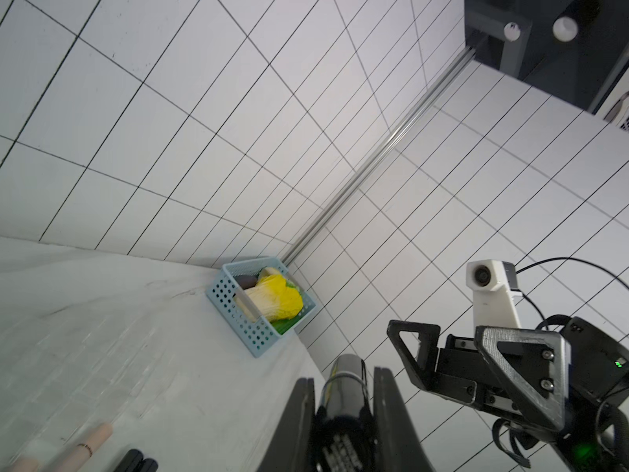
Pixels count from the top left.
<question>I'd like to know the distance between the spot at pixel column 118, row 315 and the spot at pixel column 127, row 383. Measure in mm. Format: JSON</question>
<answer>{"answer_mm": 111}</answer>
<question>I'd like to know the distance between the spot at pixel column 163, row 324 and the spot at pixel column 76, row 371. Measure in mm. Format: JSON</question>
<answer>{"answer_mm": 144}</answer>
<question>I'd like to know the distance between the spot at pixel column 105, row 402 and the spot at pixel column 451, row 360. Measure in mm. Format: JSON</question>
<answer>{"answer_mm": 419}</answer>
